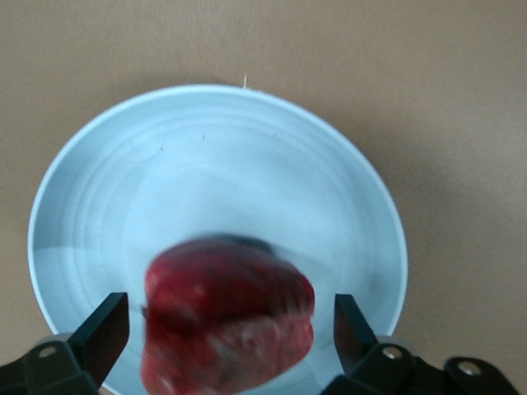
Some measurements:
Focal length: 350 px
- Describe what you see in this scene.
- A round, pale dish rests on a plain tan surface, with a glossy, dark red lump on it near the bottom of the view. Two black gripper jaws reach in from the lower left and lower right, on either side of the lump.
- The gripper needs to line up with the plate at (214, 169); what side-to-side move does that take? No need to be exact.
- For the plate at (214, 169): 1 centimetre to the left.
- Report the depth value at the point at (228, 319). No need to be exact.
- I'd say 14 centimetres.
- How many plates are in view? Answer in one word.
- One
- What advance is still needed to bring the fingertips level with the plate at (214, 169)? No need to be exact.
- Still 3 centimetres.
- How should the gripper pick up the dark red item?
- Close the jaws slowly around its sides with gentle pressure, in case it is soft.
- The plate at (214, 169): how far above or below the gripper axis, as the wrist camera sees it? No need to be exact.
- Approximately 7 centimetres up.
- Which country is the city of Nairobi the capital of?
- Nairobi is the capital of Kenya.
